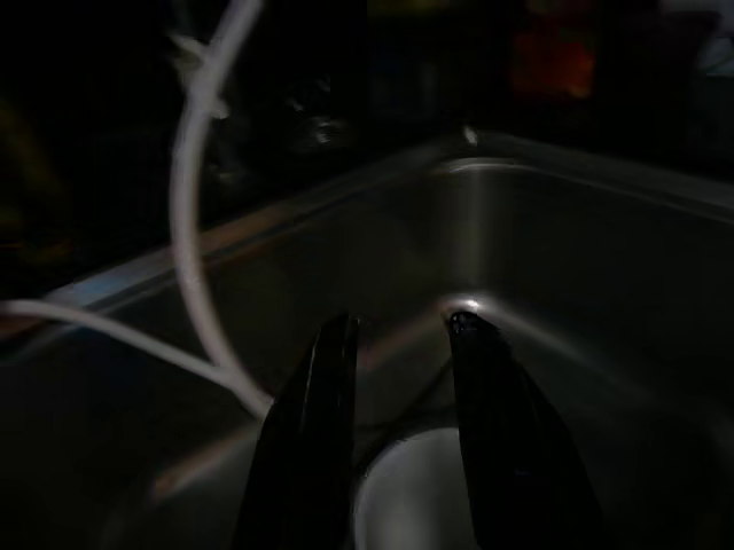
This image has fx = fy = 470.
From where the picture was taken, pixel (x=182, y=49) is about 34 centimeters away.
From the camera's viewpoint, the farther of pixel (x=700, y=230) and pixel (x=551, y=361) is pixel (x=551, y=361).
The 3D distance between pixel (x=551, y=361) and pixel (x=478, y=130) comes to 24 centimeters.
In terms of distance to the camera, between pixel (x=429, y=295) and pixel (x=155, y=458) the larger belongs to pixel (x=429, y=295).
